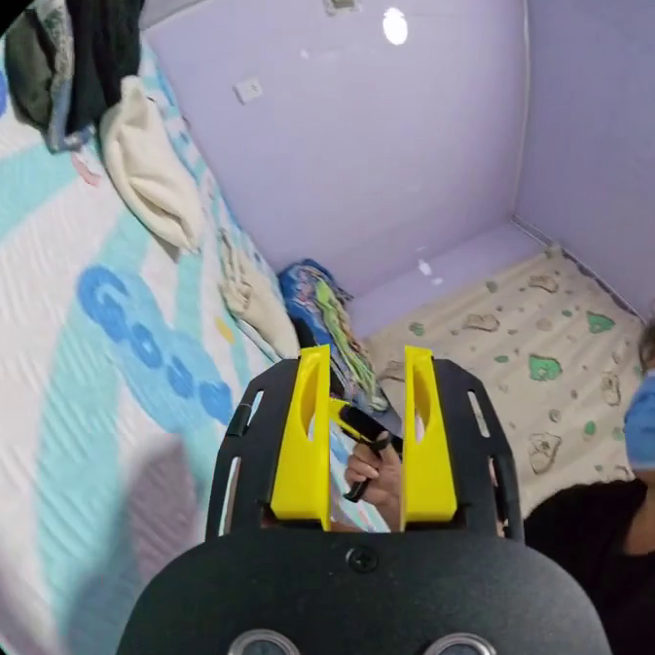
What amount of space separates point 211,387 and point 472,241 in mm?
3048

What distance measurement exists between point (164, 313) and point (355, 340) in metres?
1.652

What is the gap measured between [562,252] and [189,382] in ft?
10.855

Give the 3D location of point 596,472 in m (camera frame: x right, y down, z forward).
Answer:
(1.787, 0.971, 1.079)

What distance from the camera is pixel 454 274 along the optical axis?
8.135ft

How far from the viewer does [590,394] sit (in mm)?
1373

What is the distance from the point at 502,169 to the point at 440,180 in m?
0.836

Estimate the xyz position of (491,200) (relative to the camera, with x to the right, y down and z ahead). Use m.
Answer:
(1.693, -1.398, 2.408)

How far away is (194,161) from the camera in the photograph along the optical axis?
1034mm

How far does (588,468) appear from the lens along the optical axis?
3.691 feet

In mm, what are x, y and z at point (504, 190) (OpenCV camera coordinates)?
(1839, -1539, 2349)

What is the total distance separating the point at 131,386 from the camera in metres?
0.226

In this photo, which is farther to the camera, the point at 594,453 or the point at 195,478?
the point at 594,453

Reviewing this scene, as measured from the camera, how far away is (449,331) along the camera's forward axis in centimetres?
210.9

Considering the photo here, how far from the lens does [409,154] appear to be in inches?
72.02

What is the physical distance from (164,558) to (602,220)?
316.6 centimetres

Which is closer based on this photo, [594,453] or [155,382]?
[155,382]

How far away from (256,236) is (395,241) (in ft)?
4.098

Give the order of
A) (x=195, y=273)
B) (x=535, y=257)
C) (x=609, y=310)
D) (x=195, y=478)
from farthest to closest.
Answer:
(x=535, y=257) > (x=609, y=310) > (x=195, y=273) > (x=195, y=478)

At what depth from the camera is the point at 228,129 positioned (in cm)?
134.6

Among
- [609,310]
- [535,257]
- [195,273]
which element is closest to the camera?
[195,273]

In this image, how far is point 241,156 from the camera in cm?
148.5

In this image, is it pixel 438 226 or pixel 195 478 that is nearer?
pixel 195 478
